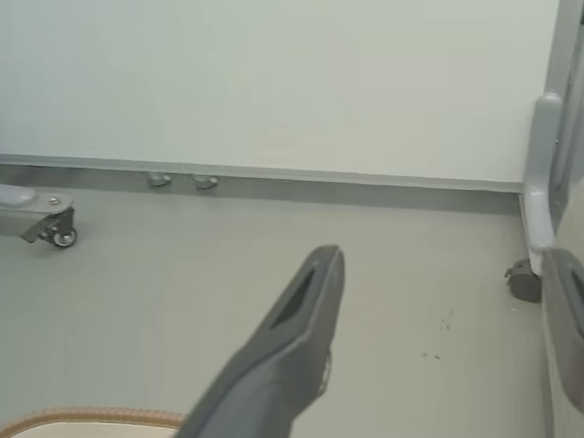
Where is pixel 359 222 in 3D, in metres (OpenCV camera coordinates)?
(0.111, 0.006, 0.833)

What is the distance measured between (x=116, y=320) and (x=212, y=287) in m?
0.128

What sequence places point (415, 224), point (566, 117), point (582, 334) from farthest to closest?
point (415, 224), point (566, 117), point (582, 334)

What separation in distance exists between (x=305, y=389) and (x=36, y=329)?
2.499ft

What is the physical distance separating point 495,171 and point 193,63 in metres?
0.477

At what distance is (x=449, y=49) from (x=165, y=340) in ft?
1.769

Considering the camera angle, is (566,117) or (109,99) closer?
(566,117)

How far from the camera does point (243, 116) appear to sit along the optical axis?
81.1 cm

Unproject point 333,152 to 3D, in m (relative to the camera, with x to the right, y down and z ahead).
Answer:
(0.067, -0.104, 0.803)

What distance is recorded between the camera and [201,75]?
788mm

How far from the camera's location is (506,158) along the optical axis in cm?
71.7

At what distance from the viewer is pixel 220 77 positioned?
78.0 cm

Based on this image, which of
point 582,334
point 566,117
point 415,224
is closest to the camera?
point 582,334

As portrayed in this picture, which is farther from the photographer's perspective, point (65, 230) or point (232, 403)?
point (65, 230)

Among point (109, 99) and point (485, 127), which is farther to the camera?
point (109, 99)

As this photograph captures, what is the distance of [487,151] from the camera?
720 mm

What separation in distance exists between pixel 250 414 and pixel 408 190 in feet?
2.755

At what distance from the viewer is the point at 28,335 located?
755 millimetres

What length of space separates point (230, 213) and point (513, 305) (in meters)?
0.496

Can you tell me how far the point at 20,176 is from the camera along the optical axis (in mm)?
1048

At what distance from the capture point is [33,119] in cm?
92.7

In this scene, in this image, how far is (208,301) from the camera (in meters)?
0.748

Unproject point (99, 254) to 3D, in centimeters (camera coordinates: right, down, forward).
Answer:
(-28.9, 5.6, 86.8)
